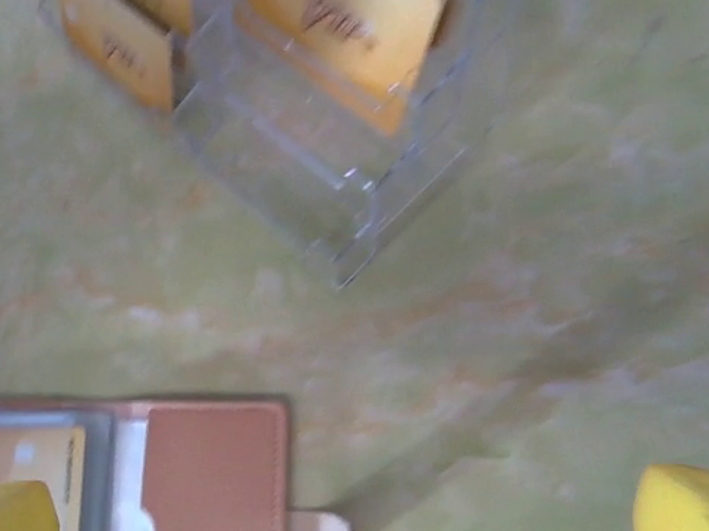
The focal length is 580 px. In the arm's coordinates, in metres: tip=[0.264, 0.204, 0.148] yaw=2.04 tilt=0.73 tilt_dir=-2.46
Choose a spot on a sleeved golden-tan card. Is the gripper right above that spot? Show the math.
Sleeved golden-tan card: at (130, 46)
Spot straight below the gripper: (409, 465)
Offset right in the image ≈ -0.110 m
Offset up in the image ≈ 0.179 m
Image right, in the arm's axes = (cos(yaw), sin(yaw)) = (cos(2.04), sin(2.04)) = (-0.452, 0.892)
Image up, in the arm's axes = (-sin(yaw), cos(yaw)) = (-0.892, -0.452)
Move = offset right * image right + offset up * image up = -0.110 * (-0.452, 0.892) + 0.179 * (-0.892, -0.452) = (-0.110, -0.179) m
New position = tip + move = (0.264, 0.204) + (-0.110, -0.179) = (0.154, 0.025) m
Distance to move = sqrt((-0.110)^2 + (-0.179)^2) = 0.210 m
Lined up (within 0.02 m)? 0.210 >= 0.02, so no
